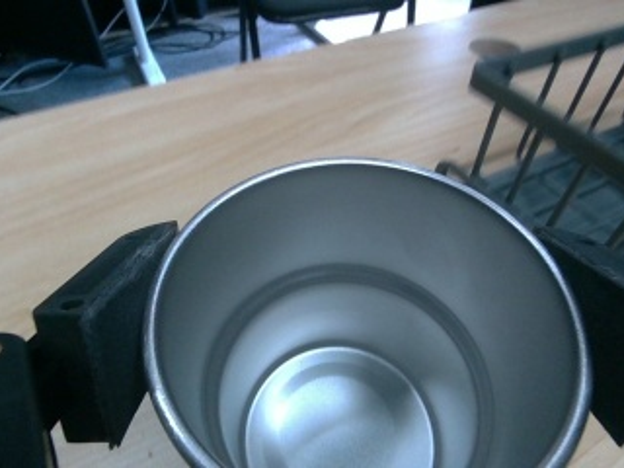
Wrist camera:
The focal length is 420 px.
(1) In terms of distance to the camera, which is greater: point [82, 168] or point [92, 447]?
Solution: point [82, 168]
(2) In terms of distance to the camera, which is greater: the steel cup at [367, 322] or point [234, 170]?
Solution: point [234, 170]
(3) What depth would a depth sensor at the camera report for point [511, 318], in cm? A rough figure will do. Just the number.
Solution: 9
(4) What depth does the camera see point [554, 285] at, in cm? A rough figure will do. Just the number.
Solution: 8
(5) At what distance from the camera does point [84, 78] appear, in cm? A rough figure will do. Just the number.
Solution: 163
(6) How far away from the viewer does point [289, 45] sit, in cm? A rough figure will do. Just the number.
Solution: 173
